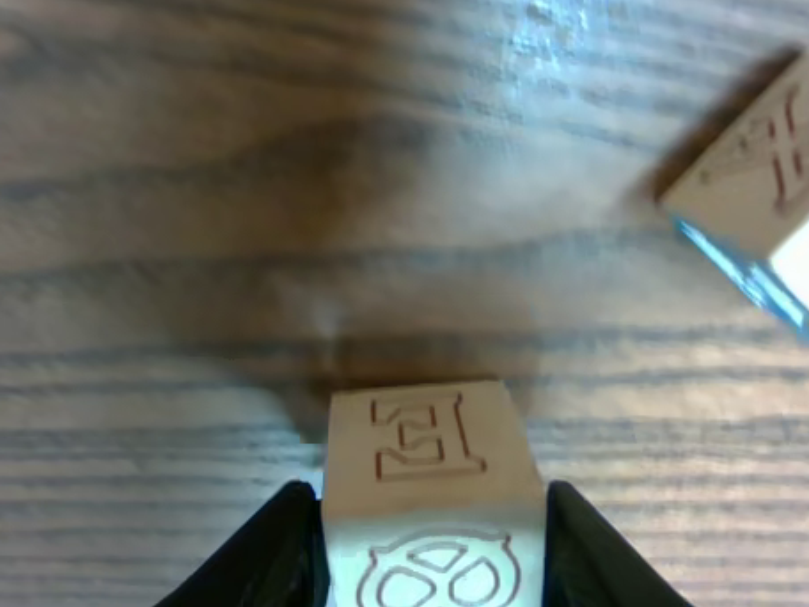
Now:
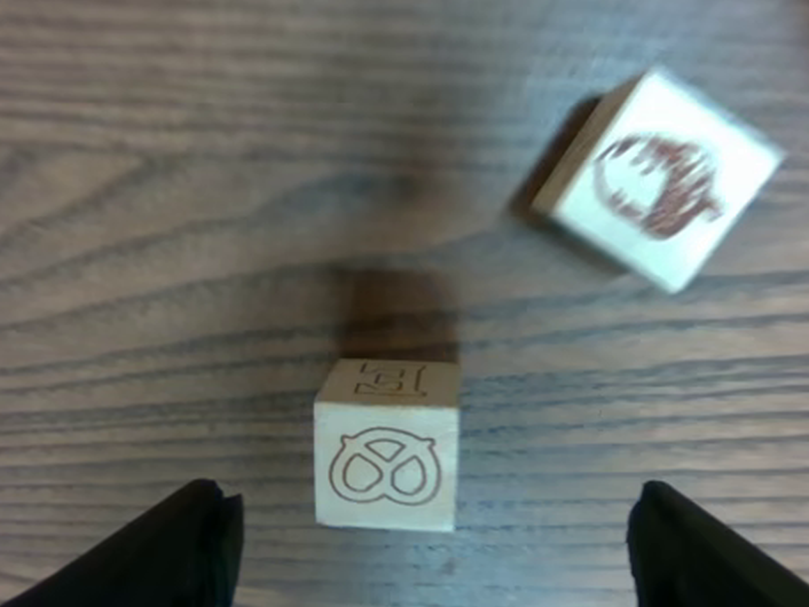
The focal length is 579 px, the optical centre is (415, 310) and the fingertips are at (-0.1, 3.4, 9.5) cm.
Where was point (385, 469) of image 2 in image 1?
[440, 581]
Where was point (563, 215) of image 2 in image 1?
[767, 266]
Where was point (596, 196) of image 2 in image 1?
out of view
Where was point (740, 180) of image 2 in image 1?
out of view
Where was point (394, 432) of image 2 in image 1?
[450, 534]
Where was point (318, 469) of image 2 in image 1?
[339, 592]
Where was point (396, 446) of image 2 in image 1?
[454, 551]
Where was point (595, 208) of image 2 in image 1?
out of view
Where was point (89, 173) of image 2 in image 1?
out of view
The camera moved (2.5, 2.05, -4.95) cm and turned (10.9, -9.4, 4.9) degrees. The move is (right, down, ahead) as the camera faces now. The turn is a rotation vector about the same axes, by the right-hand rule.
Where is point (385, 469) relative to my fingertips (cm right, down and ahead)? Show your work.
Match in image 1: (440, 581)
Lens distortion: small
Without the rotation = (440, 581) rotated by (-10.9, 9.4, -4.9) degrees = (578, 732)
Shift in y = 732 - 469 = 263 px
Pixels from centre = 732 - 310 = 422 px
Depth = (focal length × move down - pixels from centre × move ahead) / shift = (579 × 2.05 - 422 × (-4.95)) / 263 = (1186.95 - (-2088.9)) / 263 = 3275.85 / 263 = 12.5 cm
Right of the camera = (x - centre x) × depth / focal length = (385 - 415) × 12.5 / 579 = -0.6 cm
Down from the camera = (y - centre y) × depth / focal length = (469 - 310) × 12.5 / 579 = 3.4 cm
Offset = (right, down, depth) - fingertips = (-0.6, 3.4, 12.5) - (-0.1, 3.4, 9.5) = (-0.5, 0.0, 3.0) cm
If I closed now, would that point be between the fingertips? no
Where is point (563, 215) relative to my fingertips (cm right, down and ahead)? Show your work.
Match in image 1: (767, 266)
Lens distortion: small
Without the rotation = (767, 266) rotated by (-10.9, 9.4, -4.9) degrees = (911, 340)
Shift in x = 911 - 563 = 348 px
Pixels from centre = 911 - 415 = 496 px
Depth = (focal length × move right - pixels from centre × move ahead) / shift = (579 × 2.5 - 496 × (-4.95)) / 348 = (1447.5 - (-2455.2)) / 348 = 3902.7 / 348 = 11.2 cm
Right of the camera = (x - centre x) × depth / focal length = (563 - 415) × 11.2 / 579 = 2.9 cm
Down from the camera = (y - centre y) × depth / focal length = (215 - 310) × 11.2 / 579 = -1.8 cm
Offset = (right, down, depth) - fingertips = (2.9, -1.8, 11.2) - (-0.1, 3.4, 9.5) = (3.0, -5.2, 1.7) cm
If I closed now, would that point be between the fingertips? no
